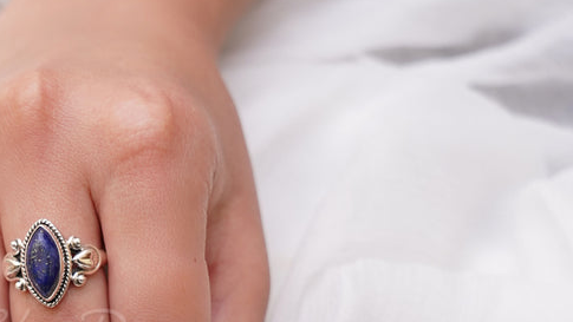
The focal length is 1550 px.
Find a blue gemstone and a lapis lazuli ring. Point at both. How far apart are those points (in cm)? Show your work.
Blue gemstone: pixel (43, 262), depth ≈ 28.7 cm
Lapis lazuli ring: pixel (50, 262), depth ≈ 28.7 cm
Offset across the image ≈ 0.1 cm
Depth offset = 28.7 − 28.7 = 0.0 cm
Distance = √(offset across the image² + depth offset²) = √(0.1² + 0.0²) = 0.1 cm
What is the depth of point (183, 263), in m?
0.287
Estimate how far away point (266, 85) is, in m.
0.357
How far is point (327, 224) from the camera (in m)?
0.322
